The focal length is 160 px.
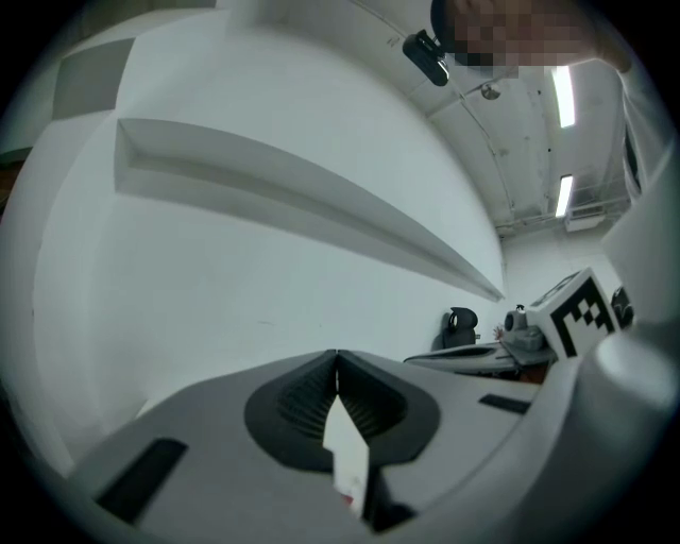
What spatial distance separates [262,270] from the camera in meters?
0.420

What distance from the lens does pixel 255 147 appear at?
1.017ft

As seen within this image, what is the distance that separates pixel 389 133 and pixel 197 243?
0.903 metres

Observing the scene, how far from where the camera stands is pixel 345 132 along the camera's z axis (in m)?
0.451

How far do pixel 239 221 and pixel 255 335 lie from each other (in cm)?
31.8

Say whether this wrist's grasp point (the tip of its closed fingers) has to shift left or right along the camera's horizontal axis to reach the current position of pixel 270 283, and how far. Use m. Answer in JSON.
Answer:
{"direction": "left", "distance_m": 0.204}

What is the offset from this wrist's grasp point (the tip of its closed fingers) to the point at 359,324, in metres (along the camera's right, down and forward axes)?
(0.064, 0.141, 0.468)

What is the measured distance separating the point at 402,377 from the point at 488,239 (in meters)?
2.707

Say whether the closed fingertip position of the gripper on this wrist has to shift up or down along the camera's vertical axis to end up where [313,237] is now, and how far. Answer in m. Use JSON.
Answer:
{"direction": "up", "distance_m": 0.168}

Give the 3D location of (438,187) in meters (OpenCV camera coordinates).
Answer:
(0.599, -0.521, 0.826)

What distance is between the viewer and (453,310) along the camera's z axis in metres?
0.909

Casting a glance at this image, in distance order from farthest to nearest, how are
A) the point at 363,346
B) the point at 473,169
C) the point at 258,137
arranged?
the point at 473,169 > the point at 363,346 > the point at 258,137

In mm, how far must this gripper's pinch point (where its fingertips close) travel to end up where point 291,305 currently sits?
378

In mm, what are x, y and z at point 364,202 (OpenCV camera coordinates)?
(85, -242, 522)

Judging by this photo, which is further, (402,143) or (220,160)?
(402,143)

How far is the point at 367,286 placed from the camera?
61.4 cm

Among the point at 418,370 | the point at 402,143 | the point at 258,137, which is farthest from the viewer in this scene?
the point at 402,143

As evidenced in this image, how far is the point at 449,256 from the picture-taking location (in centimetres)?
91.3

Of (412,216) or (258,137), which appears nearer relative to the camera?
(258,137)

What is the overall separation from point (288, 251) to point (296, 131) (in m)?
0.349

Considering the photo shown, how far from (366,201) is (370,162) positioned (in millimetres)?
148

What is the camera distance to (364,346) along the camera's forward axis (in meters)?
0.580

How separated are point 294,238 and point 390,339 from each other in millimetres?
568

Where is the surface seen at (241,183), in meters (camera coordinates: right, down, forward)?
(-0.296, -0.269, 0.401)

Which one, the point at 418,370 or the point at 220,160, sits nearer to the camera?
the point at 418,370

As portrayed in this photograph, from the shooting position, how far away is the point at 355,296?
579 mm

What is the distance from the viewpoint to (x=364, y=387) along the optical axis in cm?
7.1
